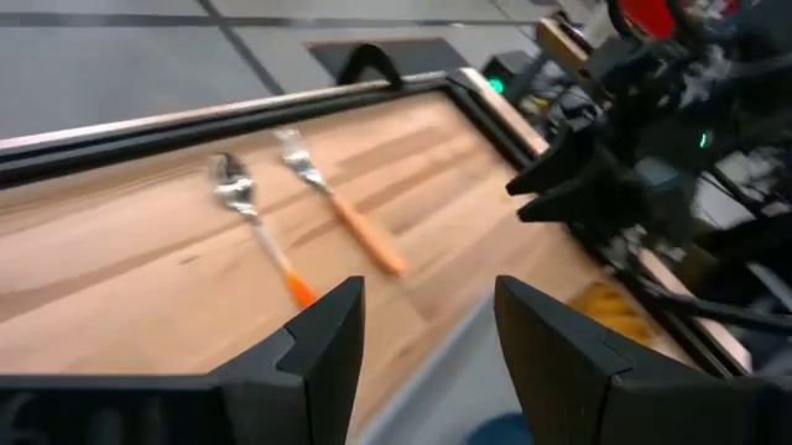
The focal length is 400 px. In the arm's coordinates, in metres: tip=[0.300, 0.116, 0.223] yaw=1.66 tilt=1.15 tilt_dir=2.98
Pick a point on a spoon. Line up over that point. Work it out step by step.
Spoon: at (235, 184)
Spot straight below the gripper: below the image
Offset right in the image ≈ -0.067 m
Offset up in the image ≈ 0.218 m
Image right, in the arm's axes = (cos(yaw), sin(yaw)) = (cos(1.66), sin(1.66)) = (-0.089, 0.996)
Image up, in the arm's axes = (-sin(yaw), cos(yaw)) = (-0.996, -0.089)
Move = offset right · image right + offset up · image up = -0.067 · (-0.089, 0.996) + 0.218 · (-0.996, -0.089) = (-0.211, -0.086) m
Target = tip + move = (0.300, 0.116) + (-0.211, -0.086) = (0.089, 0.030) m
Distance to move = √((-0.211)² + (-0.086)²) = 0.228 m
Lined up to begin with (within 0.02 m)? 0.228 ≥ 0.02, so no
